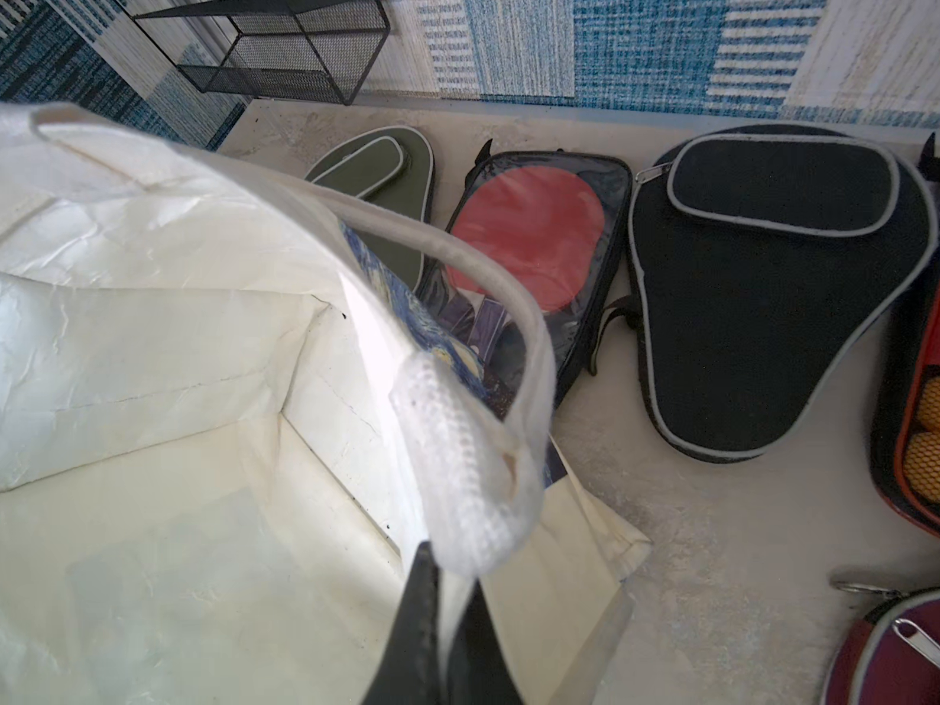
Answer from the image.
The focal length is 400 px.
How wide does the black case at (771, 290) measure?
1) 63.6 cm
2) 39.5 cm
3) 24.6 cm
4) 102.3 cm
3
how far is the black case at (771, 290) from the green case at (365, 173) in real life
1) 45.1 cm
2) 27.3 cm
1
